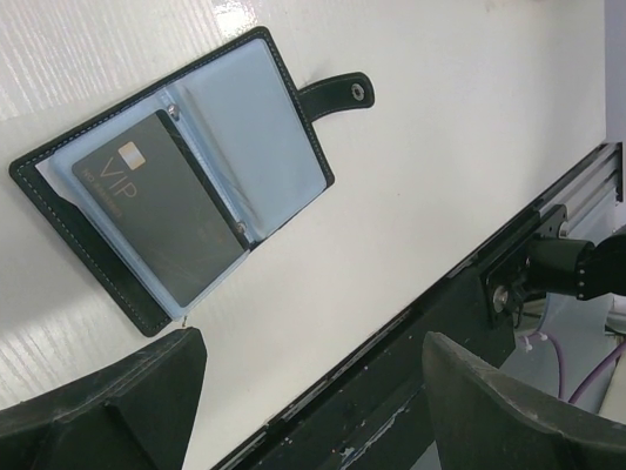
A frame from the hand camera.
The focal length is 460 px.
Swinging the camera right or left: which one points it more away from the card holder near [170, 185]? Right.
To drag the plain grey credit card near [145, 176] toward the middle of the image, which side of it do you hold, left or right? Right.
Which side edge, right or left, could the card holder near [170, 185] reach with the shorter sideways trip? Left.
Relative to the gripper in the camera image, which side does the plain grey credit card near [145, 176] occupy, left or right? Left.
